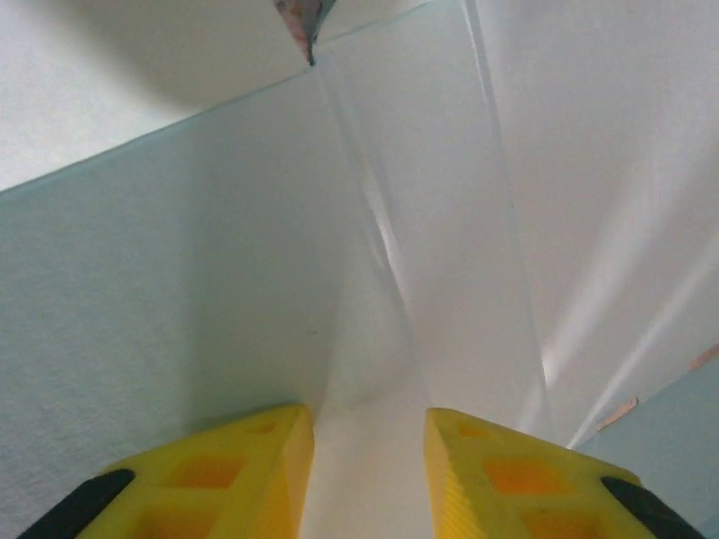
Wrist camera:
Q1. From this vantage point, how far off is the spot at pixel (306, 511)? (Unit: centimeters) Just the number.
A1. 10.0

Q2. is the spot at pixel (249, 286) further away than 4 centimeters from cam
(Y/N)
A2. Y

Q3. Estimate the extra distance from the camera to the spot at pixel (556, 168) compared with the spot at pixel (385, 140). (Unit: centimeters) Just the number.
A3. 2.6

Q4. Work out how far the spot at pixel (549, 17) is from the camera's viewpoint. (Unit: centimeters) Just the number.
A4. 10.0

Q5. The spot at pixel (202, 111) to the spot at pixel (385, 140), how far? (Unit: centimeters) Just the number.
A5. 3.5

